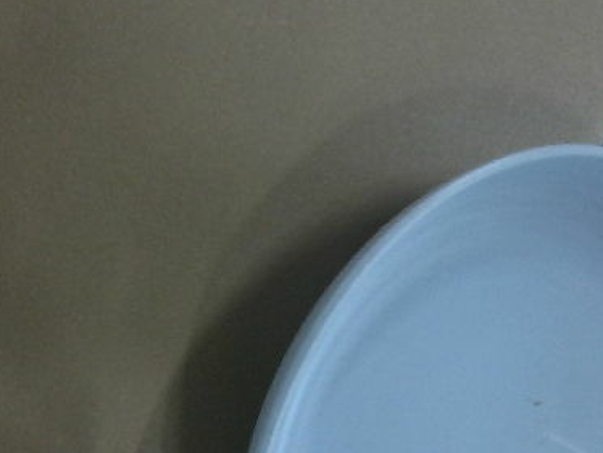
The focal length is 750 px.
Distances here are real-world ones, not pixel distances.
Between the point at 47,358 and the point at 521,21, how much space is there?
0.160m

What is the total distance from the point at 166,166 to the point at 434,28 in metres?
0.085

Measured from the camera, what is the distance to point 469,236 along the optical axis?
8.24 inches

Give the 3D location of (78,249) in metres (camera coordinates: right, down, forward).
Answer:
(-0.049, 0.005, 0.164)

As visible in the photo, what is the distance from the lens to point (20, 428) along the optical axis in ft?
0.527

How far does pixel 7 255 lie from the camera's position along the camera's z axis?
15.7 centimetres

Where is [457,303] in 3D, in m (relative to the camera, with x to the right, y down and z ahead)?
(0.045, 0.022, 0.215)

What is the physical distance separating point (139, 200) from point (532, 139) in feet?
0.404

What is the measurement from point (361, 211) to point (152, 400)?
7.3 centimetres

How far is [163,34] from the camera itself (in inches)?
6.69

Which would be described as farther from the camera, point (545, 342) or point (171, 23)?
point (545, 342)

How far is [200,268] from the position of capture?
17.9 centimetres

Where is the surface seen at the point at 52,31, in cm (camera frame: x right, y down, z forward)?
(-5.2, -4.0, 15.8)

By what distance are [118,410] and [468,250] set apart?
0.343ft

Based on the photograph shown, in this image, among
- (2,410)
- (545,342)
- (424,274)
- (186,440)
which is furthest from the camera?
(545,342)

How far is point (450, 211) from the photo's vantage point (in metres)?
0.192

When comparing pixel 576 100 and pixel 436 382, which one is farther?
pixel 576 100

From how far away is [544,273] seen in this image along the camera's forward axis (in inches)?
9.08

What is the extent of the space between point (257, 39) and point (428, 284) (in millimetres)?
80

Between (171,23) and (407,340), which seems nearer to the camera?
(171,23)

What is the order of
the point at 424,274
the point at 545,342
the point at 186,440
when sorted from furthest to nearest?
the point at 545,342 → the point at 424,274 → the point at 186,440

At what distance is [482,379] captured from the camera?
0.224 m

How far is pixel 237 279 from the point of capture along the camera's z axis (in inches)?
7.24
